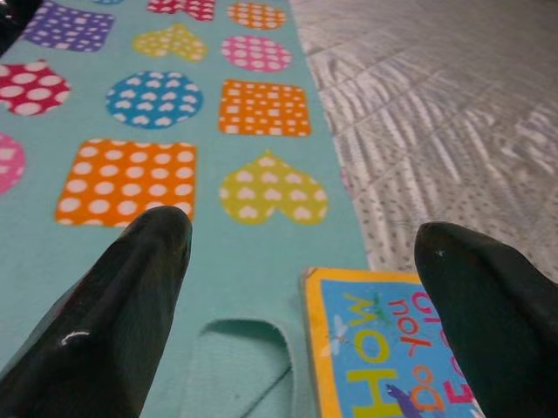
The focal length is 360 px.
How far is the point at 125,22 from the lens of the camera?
620mm

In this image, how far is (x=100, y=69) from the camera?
518 millimetres

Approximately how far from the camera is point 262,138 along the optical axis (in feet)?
1.57

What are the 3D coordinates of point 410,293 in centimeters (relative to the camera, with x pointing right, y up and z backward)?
(12.5, -8.2, -34.8)

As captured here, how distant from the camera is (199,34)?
636 mm

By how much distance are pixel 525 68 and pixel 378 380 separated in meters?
0.86

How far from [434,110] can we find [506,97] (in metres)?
0.20

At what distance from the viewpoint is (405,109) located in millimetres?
594

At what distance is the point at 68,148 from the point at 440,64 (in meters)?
0.71

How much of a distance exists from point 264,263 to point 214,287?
5.5 centimetres

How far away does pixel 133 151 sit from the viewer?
1.379ft

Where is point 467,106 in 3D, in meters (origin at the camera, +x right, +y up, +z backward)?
(0.333, 0.187, -0.638)

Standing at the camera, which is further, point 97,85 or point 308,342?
point 97,85

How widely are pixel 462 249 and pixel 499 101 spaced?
738 millimetres

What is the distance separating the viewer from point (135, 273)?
0.219ft

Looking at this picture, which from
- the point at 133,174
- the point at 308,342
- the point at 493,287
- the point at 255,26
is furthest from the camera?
the point at 255,26

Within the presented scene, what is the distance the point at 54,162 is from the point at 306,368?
1.116ft

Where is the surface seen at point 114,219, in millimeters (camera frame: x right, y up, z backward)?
(-167, -9, -351)

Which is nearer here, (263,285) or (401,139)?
(263,285)

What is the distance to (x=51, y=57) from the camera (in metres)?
0.52

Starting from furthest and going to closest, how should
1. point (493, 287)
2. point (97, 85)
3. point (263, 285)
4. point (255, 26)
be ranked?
point (255, 26) → point (97, 85) → point (263, 285) → point (493, 287)

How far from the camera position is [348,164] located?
47.5 centimetres

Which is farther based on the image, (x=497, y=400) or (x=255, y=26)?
(x=255, y=26)
